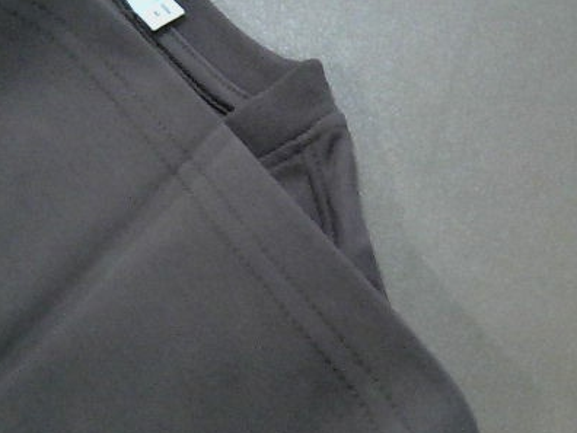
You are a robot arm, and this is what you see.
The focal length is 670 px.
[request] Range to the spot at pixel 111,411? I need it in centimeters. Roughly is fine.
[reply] 17 cm from the camera.
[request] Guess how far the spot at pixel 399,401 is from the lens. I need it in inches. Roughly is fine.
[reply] Estimated at 6 in.
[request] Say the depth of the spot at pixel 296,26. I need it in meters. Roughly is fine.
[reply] About 0.21 m.
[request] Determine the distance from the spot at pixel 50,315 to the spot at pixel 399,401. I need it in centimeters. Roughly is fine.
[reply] It's about 10 cm.
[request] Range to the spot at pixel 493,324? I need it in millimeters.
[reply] Roughly 167 mm from the viewpoint.
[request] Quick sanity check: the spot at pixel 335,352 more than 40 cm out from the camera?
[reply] No.
